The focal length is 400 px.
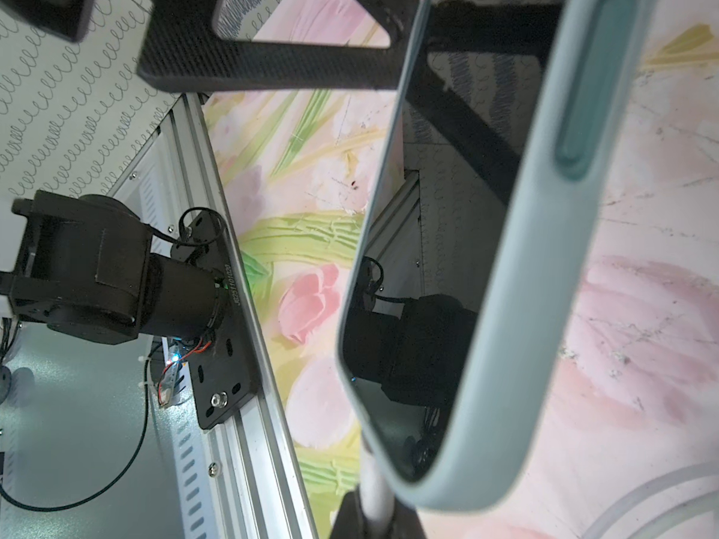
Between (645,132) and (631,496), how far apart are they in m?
0.16

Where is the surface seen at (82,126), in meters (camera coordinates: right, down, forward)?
(-0.358, -0.171, 0.538)

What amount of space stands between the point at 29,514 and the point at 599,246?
2.205ft

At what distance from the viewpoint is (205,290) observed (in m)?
0.35

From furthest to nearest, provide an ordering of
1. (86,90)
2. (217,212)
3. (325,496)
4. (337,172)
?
(86,90), (217,212), (337,172), (325,496)

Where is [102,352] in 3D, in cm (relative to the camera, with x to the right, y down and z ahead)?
(-30.8, 9.4, 49.1)

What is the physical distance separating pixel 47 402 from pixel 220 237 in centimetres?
37.5

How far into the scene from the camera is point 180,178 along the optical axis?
1.636 ft

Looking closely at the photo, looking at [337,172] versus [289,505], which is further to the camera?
[337,172]

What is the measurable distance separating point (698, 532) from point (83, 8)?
0.862ft

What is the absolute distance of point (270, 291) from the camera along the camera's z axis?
13.63 inches

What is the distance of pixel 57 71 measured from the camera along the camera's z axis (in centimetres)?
48.4

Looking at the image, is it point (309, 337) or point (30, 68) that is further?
point (30, 68)

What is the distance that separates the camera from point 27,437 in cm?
55.7

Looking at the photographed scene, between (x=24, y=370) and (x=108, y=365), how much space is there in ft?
0.88

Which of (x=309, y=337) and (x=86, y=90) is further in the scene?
(x=86, y=90)

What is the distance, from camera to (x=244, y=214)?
1.306 ft

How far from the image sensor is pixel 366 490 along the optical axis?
0.256ft

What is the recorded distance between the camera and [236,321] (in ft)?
1.15

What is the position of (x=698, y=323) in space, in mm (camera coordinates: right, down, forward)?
(149, 22, 171)

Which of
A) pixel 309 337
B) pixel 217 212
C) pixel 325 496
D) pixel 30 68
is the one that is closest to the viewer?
pixel 325 496

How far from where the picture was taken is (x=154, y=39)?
103mm

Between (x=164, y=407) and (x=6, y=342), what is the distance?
500 millimetres
